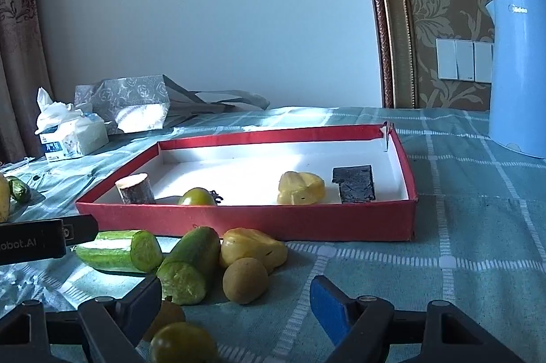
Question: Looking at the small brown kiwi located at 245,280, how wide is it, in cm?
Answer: 3.0 centimeters

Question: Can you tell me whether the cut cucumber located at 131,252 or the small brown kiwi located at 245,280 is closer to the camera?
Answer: The small brown kiwi

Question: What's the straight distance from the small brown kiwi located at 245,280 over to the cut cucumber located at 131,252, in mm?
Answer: 91 millimeters

